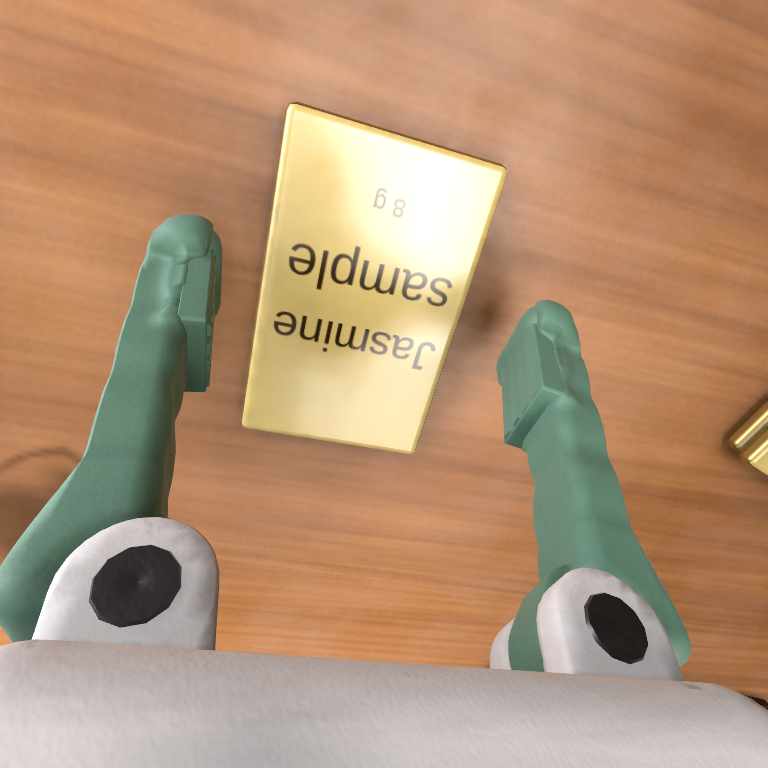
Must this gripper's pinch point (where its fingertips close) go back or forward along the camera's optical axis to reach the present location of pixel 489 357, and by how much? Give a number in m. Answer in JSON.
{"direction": "forward", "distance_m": 0.042}

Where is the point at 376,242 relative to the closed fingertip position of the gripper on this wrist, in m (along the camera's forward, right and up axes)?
(0.011, 0.000, 0.022)

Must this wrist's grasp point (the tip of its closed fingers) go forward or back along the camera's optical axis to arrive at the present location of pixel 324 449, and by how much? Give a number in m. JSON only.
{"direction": "forward", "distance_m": 0.052}

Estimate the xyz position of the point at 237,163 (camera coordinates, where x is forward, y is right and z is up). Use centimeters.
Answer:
(13.9, -4.5, 6.8)

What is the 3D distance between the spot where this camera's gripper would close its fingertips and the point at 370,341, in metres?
0.027

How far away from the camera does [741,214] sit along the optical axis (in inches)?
6.36

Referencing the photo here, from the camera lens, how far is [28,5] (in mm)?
118

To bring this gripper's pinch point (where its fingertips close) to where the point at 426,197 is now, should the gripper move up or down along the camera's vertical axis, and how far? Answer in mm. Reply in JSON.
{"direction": "up", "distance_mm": 35}

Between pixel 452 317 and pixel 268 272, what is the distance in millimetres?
64

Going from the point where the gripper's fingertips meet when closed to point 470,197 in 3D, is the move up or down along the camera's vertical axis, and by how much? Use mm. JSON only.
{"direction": "up", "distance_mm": 35}

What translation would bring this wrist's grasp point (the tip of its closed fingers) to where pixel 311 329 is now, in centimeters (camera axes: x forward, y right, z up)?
(2.2, -2.2, -0.5)

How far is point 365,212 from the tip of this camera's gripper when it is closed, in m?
0.031

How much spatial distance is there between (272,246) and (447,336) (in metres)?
0.067

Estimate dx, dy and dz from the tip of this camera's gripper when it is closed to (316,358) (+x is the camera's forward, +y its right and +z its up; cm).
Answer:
(2.6, -2.1, -1.4)

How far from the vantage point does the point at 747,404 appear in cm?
19.9

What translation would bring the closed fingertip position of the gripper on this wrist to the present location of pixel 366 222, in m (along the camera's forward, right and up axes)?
(0.008, -0.003, 0.028)

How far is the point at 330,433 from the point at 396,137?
10.3 centimetres

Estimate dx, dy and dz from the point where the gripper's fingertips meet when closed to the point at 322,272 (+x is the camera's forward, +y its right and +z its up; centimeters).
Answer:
(1.4, -1.7, 1.3)

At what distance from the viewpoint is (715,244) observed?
16.5 cm

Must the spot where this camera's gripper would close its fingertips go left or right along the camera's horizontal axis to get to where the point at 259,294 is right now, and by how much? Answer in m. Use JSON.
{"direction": "left", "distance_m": 0.039}
